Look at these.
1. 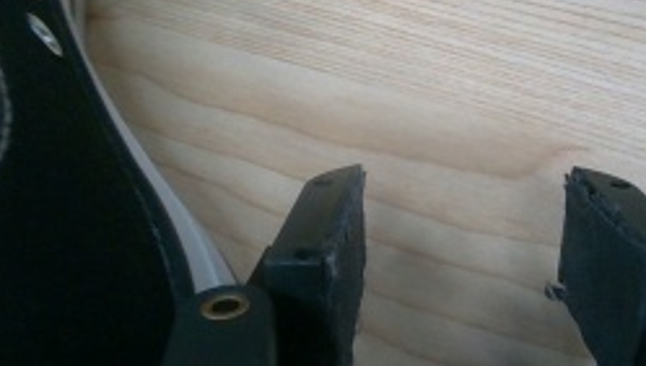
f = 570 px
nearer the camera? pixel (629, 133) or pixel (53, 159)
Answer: Pixel (53, 159) is closest.
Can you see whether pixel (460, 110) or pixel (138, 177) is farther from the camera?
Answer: Pixel (460, 110) is the more distant one.
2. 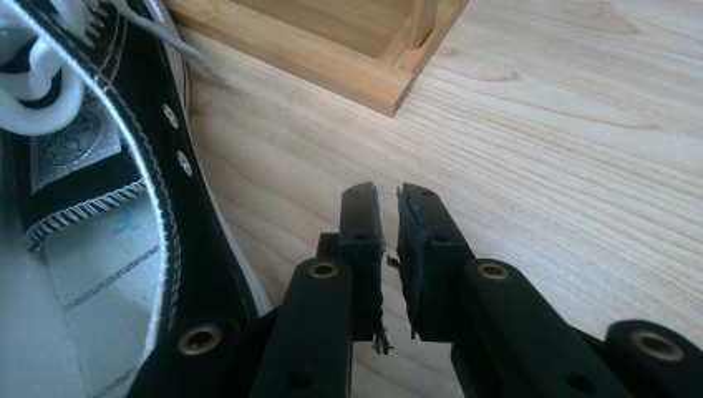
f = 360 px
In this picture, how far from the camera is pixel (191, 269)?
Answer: The camera is 7.5 cm from pixel (191, 269).
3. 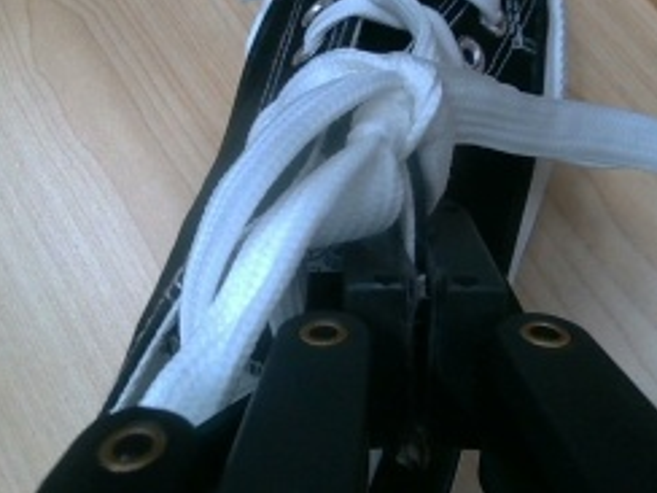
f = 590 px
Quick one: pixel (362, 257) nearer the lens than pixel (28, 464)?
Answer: yes
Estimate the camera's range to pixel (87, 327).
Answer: Its depth is about 18.1 cm.
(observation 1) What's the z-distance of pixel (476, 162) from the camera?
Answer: The depth is 12.6 cm.
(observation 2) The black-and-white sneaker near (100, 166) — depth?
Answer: The black-and-white sneaker near (100, 166) sits about 11.6 cm away.
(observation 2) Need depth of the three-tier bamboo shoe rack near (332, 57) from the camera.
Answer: 17.1 cm from the camera.
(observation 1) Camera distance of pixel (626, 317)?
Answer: Around 6.8 cm.
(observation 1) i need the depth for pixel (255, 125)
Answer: Roughly 14.5 cm.
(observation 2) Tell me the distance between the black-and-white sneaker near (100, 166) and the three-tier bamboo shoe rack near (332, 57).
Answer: Estimated: 10.7 cm.
